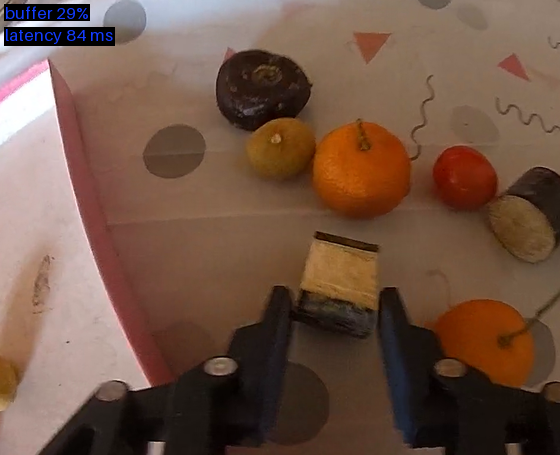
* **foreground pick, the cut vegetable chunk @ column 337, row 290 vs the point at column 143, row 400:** The point at column 143, row 400.
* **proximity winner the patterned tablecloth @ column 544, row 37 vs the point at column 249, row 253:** The point at column 249, row 253.
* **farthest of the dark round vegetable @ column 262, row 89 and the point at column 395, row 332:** The dark round vegetable @ column 262, row 89.
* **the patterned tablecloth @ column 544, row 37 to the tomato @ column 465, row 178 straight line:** 0.201 m.
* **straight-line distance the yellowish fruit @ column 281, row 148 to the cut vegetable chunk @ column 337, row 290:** 0.063 m.
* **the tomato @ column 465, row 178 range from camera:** 0.139 m.
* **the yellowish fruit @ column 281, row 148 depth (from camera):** 0.145 m.
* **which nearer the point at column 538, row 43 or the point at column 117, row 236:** The point at column 117, row 236.
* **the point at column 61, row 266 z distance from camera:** 0.144 m.
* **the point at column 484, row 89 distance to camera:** 0.186 m.
